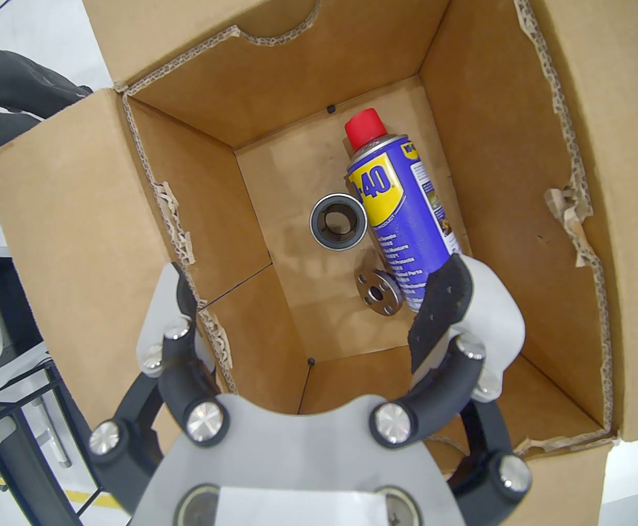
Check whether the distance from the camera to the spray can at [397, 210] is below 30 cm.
Yes
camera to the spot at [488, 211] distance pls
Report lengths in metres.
Approximately 0.209 m.
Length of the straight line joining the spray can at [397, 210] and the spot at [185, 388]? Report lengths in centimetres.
Around 19.6 cm, point to point.
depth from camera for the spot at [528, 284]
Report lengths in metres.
Approximately 0.184 m.
